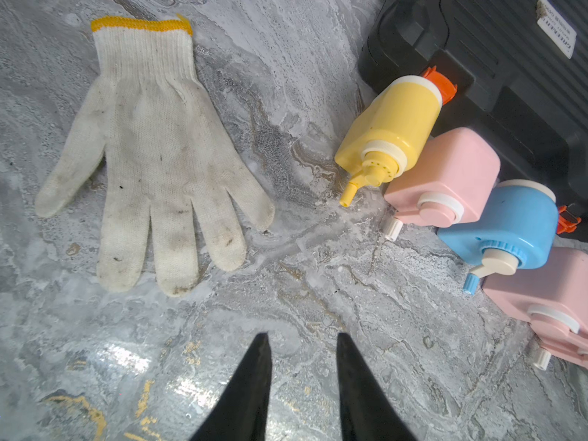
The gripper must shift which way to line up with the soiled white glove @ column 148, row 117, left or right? left
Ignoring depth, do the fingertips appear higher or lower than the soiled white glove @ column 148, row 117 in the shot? lower
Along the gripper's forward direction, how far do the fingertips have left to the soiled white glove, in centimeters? roughly 14.3 cm
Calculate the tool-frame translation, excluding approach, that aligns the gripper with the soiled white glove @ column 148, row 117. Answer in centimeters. left: 12.3 cm, up: 6.0 cm
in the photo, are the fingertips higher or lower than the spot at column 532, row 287 lower
